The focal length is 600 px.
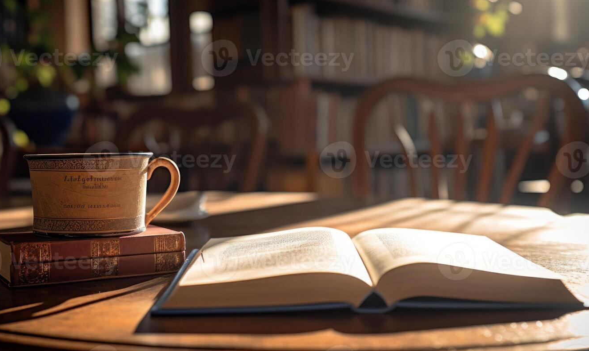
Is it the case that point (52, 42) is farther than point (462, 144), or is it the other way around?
point (52, 42)

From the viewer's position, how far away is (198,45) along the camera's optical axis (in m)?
4.45

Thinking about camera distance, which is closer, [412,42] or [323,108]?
[323,108]

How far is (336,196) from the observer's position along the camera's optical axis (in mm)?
1273

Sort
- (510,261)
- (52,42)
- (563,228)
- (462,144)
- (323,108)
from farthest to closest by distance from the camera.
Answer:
(52,42) > (323,108) > (462,144) > (563,228) > (510,261)

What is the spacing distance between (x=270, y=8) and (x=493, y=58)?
194 centimetres

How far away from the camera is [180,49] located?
3196mm

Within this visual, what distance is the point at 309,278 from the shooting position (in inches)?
15.6

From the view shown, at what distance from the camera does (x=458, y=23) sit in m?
3.88

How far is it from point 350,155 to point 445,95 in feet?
5.19

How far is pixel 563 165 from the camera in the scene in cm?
104

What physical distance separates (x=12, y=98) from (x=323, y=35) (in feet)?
4.76

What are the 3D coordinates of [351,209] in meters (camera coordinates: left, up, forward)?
(-0.10, -0.06, 1.02)

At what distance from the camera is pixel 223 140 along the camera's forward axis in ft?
9.79

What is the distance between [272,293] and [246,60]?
2.58 m

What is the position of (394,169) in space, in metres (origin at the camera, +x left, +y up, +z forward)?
(-0.52, 0.03, 3.13)

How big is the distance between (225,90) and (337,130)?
0.57m

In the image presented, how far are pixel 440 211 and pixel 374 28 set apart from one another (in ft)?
7.98

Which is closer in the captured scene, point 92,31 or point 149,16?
point 149,16

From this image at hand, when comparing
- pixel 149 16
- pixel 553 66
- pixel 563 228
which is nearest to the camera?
pixel 563 228

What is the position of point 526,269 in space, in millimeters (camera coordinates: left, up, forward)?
(-166, -67, 431)

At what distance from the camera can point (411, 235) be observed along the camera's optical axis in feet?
1.84

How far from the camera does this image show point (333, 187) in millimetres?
2879
